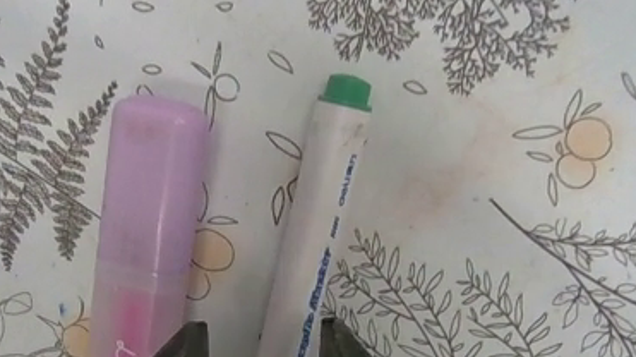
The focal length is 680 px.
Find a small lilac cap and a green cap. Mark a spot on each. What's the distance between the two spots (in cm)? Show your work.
Small lilac cap: at (153, 199), depth ≈ 15.9 cm
Green cap: at (347, 90), depth ≈ 15.6 cm
Gap across the image ≈ 5.2 cm
Depth gap = 15.9 - 15.6 = 0.3 cm
Straight-line distance = sqrt(gap across the image^2 + depth gap^2) = sqrt(5.2^2 + 0.3^2) = 5.2 cm
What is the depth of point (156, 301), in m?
0.164
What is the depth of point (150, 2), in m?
0.168
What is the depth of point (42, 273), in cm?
18.7
